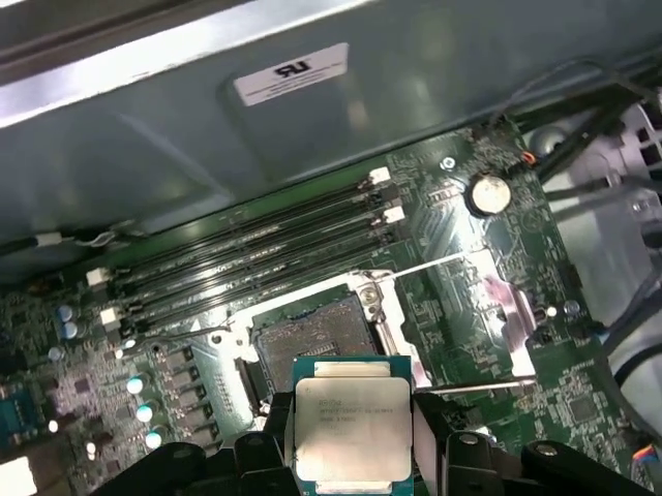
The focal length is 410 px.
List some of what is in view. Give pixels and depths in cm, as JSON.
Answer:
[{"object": "cpu cover", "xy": [507, 311], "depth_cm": 21.5}]

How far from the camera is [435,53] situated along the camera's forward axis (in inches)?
4.95

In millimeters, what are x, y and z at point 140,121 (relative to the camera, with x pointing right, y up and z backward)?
(-48, 34, -104)

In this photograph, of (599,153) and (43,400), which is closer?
(43,400)

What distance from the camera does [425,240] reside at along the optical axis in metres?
0.22

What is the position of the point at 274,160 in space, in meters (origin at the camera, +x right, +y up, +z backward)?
(-0.023, 0.039, -0.174)

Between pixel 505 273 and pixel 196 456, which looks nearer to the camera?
pixel 196 456

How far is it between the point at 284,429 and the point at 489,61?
0.478ft

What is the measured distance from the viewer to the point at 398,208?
200mm

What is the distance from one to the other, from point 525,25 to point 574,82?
11.3cm

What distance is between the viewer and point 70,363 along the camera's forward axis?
21.3cm

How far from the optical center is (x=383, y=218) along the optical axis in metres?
0.20

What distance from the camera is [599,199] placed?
0.768 ft

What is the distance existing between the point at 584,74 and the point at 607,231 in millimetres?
88

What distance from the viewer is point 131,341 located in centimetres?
20.7

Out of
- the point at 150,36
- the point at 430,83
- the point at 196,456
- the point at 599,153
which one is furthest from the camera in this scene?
the point at 599,153

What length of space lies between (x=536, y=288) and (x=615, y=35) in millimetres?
120

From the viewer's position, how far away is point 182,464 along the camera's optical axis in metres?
0.10
